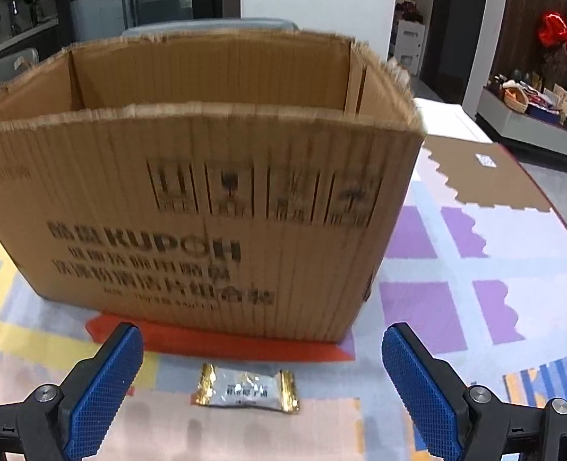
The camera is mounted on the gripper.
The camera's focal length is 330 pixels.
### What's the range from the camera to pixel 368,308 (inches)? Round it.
9 in

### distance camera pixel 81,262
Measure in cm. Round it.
16 cm

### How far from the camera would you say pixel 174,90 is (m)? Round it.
0.23 m

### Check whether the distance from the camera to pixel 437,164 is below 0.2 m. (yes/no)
no

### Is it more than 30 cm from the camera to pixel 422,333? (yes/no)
no

